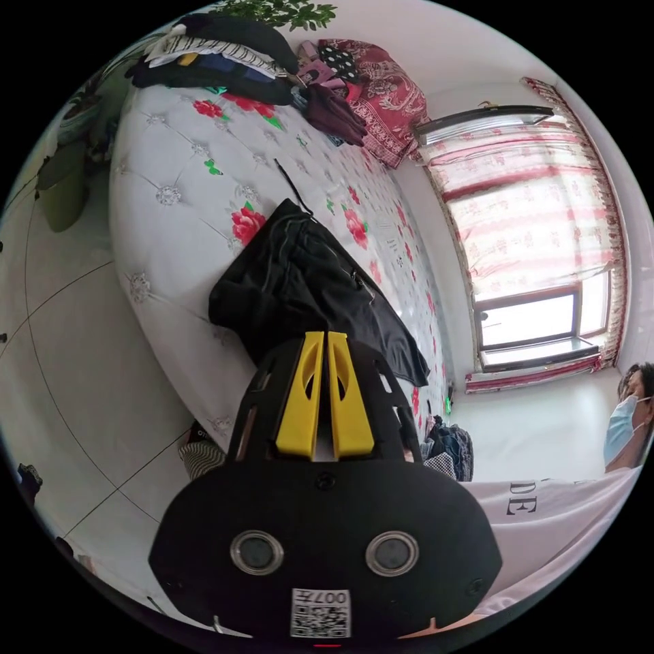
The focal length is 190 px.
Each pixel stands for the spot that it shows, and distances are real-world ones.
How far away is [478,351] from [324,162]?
234.3cm

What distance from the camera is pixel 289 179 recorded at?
0.330 metres

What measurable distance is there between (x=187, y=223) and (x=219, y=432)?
251 millimetres

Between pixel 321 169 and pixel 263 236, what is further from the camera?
pixel 321 169

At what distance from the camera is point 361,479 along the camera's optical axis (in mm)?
46

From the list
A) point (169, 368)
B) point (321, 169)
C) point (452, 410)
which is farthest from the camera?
point (452, 410)

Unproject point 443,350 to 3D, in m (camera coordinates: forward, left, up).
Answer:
(1.811, -1.198, -0.199)

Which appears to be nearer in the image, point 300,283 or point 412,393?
point 300,283

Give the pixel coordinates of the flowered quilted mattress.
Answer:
(177,177)

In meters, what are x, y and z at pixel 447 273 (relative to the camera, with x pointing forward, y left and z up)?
(1.593, -1.131, 0.558)

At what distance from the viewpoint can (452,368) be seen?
200.5cm

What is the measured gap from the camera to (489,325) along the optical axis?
6.012 feet

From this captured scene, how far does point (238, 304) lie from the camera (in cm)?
19.5

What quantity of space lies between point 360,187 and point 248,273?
2.438ft

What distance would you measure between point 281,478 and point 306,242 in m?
0.332

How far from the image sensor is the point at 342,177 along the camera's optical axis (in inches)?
21.83

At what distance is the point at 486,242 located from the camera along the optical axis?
4.162 feet

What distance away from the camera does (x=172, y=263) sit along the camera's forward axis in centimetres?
16.0
